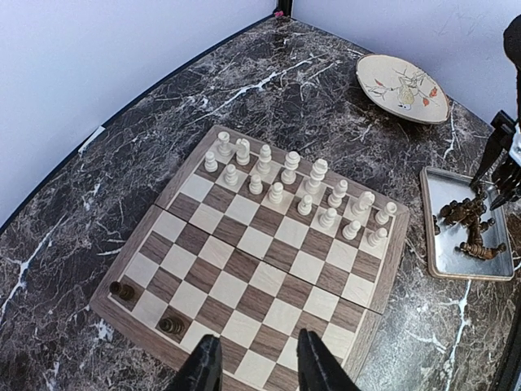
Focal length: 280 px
Input: Closer to the TCP: the board near (223, 260) or the metal tray near (444, 186)?
(A) the metal tray
(B) the board
Output: (B)
